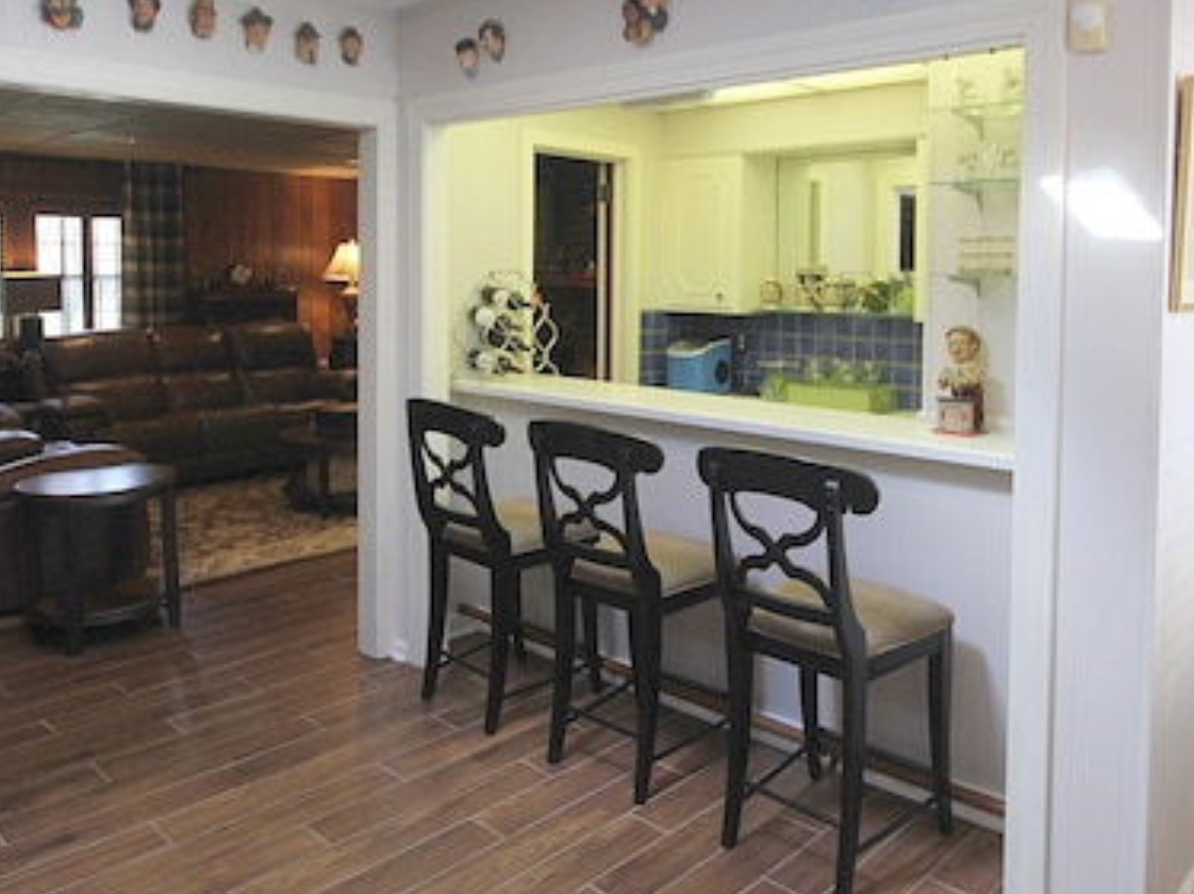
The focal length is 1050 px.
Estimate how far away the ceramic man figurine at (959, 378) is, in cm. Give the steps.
Opposite edges: (975, 330), (972, 431)
Real size ~ 27.4 cm
Apparent size = sqrt((975 - 972)**2 + (431 - 330)**2) = 101 px
Depth = focal length * real size / apparent size = 1050 * 27.4 / 101 = 284.9 cm
